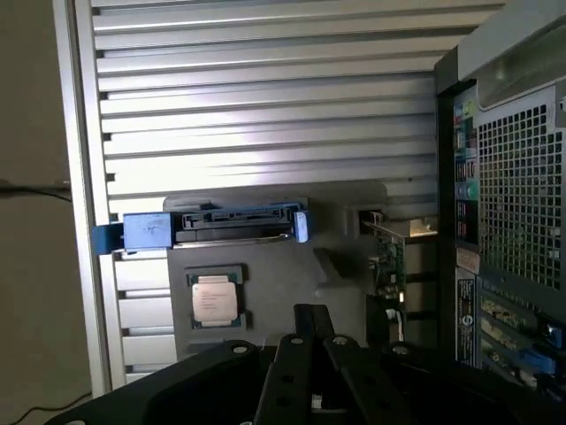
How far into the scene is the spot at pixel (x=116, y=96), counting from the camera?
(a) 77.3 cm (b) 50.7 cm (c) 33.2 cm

c

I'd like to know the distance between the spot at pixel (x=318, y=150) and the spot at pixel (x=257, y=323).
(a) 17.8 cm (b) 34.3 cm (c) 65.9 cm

a

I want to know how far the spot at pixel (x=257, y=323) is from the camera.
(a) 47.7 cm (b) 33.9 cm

b

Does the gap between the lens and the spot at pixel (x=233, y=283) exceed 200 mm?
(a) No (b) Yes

b

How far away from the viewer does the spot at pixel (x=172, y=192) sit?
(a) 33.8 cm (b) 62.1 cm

a

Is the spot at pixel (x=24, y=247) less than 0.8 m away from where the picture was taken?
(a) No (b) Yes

a

